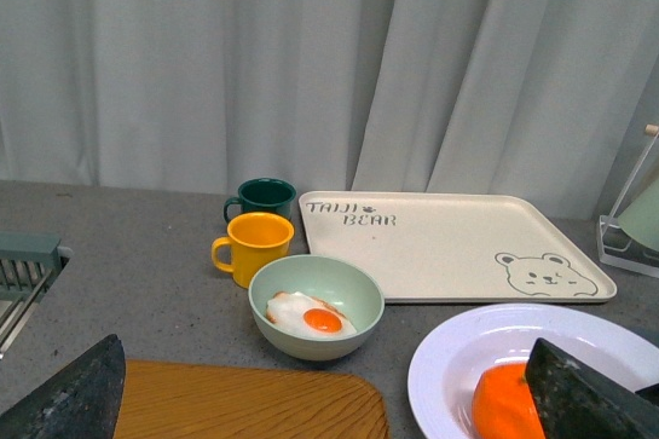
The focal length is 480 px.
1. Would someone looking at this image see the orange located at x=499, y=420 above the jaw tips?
No.
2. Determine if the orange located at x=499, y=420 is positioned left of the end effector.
No.
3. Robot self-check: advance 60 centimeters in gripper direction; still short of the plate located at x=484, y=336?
No.
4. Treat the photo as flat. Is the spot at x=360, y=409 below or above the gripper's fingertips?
Below.
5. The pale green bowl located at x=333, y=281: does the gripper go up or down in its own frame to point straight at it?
down
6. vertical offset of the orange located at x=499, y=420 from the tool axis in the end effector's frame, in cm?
down 22.9
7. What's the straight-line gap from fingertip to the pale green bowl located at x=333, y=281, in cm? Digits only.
43.7
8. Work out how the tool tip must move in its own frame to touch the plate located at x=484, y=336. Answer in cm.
right 20.2, down 24.3, forward 31.0
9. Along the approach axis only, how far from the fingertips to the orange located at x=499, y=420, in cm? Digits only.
18.8
